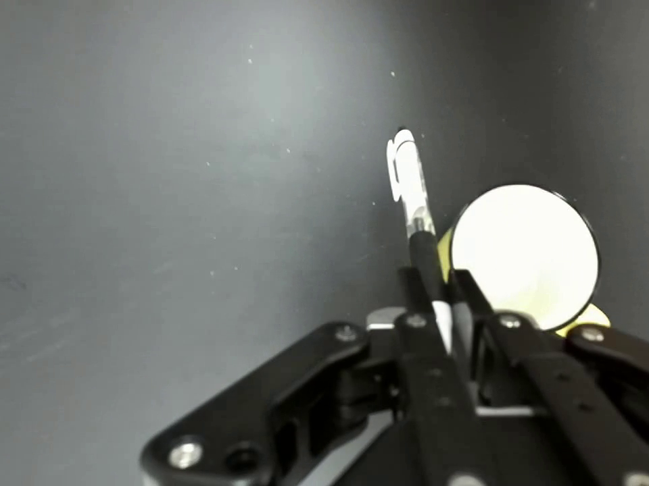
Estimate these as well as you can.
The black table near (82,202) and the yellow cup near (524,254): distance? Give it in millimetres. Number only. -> 340
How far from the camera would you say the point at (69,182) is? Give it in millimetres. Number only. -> 401
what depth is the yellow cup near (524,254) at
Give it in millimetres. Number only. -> 352
